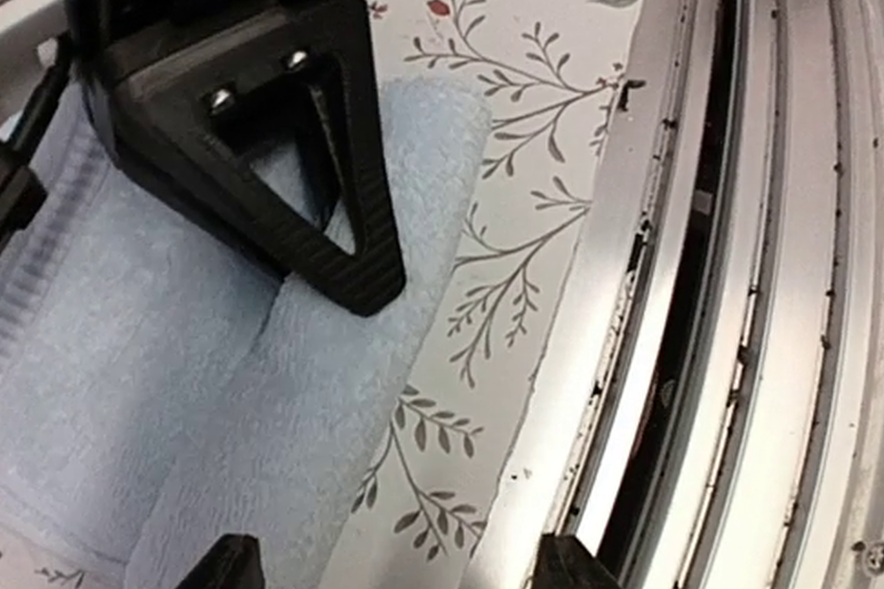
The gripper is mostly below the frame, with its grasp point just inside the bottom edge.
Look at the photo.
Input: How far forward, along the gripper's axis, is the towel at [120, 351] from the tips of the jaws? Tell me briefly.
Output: 9.3cm.
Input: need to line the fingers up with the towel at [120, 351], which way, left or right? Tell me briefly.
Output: Left for the towel at [120, 351].
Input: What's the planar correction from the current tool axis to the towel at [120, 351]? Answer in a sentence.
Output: Go 9.1cm left and 2.4cm down.
